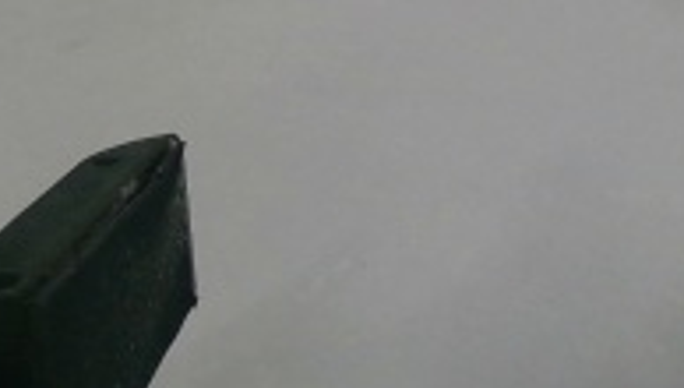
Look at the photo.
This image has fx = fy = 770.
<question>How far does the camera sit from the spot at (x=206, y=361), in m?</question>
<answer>0.150</answer>
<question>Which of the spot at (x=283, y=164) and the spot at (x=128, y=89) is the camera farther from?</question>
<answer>spot at (x=128, y=89)</answer>
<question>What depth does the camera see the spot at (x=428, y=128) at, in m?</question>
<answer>0.182</answer>
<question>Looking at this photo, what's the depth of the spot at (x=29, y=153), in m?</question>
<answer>0.206</answer>
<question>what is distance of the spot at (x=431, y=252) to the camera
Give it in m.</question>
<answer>0.157</answer>
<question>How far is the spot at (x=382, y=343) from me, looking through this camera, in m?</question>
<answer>0.145</answer>
